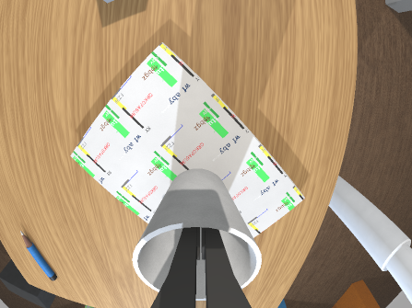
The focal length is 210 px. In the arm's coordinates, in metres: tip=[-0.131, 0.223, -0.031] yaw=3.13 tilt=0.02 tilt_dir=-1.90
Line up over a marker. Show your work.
Marker: pixel (39, 259)
Going straight down, the gripper lands at: (200, 175)
Offset right in the picture: about -0.268 m
Offset up in the picture: about -0.170 m
Picture right, in the arm's axes = (cos(yaw), sin(yaw)) = (cos(3.13), sin(3.13)) = (-1.000, 0.012)
Picture up, in the arm's axes = (-sin(yaw), cos(yaw)) = (-0.012, -1.000)
Move = offset right * picture right + offset up * picture up = -0.268 * (-1.000, 0.012) + (-0.170) * (-0.012, -1.000) = (0.270, 0.167) m
New position = tip + move = (-0.131, 0.223) + (0.270, 0.167) = (0.139, 0.390) m
Distance to move = sqrt(0.270^2 + 0.167^2) = 0.317 m
Lined up to begin with (within 0.02 m)? 0.317 >= 0.02, so no
